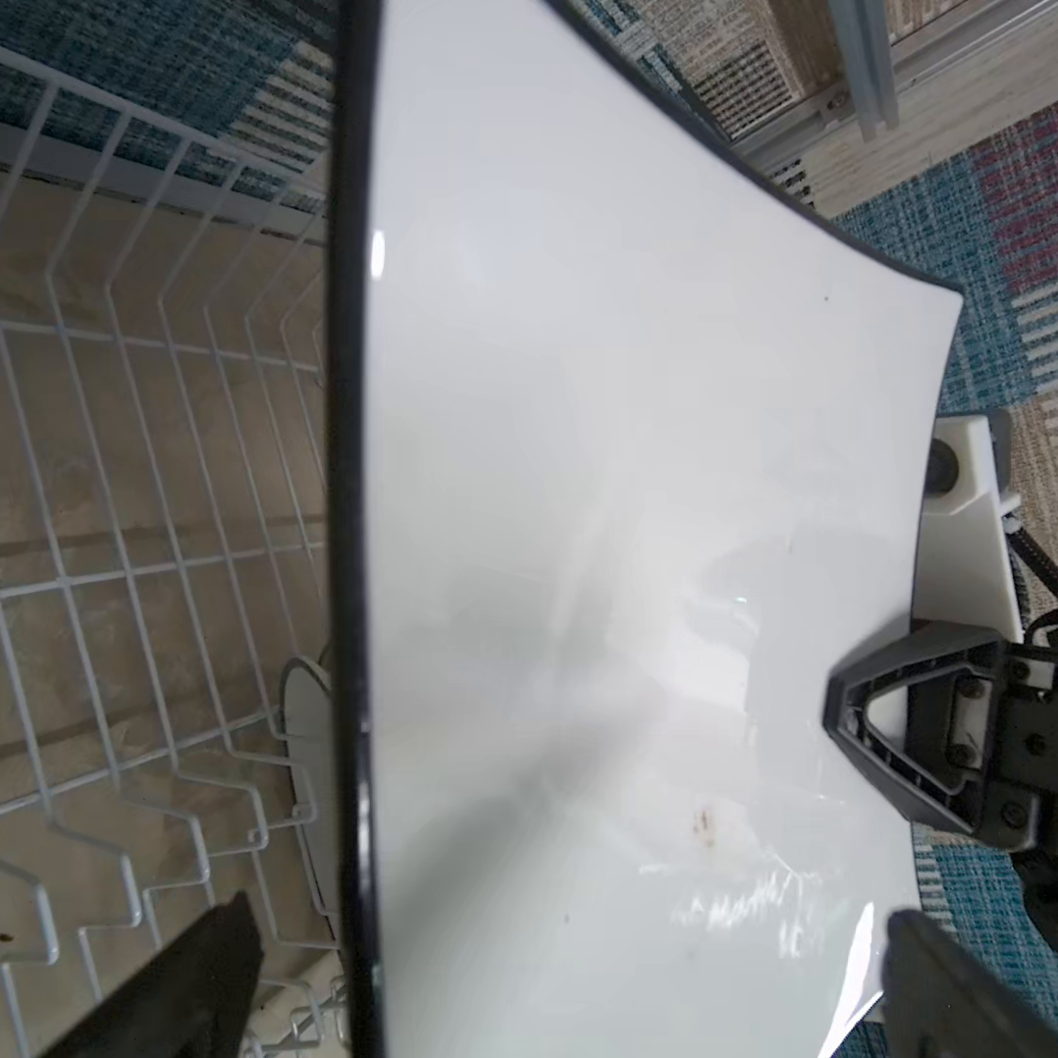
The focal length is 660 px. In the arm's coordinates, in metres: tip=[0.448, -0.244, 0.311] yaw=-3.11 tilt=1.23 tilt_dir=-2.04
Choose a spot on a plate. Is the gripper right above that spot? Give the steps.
Plate: at (630, 510)
Spot straight below the gripper: (504, 951)
Error right in the image ≈ -0.007 m, after correcting for the viewing angle (in raw pixels, the point is right of the landing spot)
Error up in the image ≈ 0.059 m
Image right, in the arm's axes = (cos(yaw), sin(yaw)) = (cos(-3.11), sin(-3.11)) = (-1.000, -0.032)
Image up, in the arm's axes = (-sin(yaw), cos(yaw)) = (0.032, -1.000)
Move = error right * image right + error up * image up = -0.007 * (-1.000, -0.032) + 0.059 * (0.032, -1.000) = (0.009, -0.059) m
Target = tip + move = (0.448, -0.244) + (0.009, -0.059) = (0.457, -0.303) m
Length of the move = sqrt(0.009^2 + (-0.059)^2) = 0.060 m
Lined up (within 0.02 m)? 0.060 >= 0.02, so no
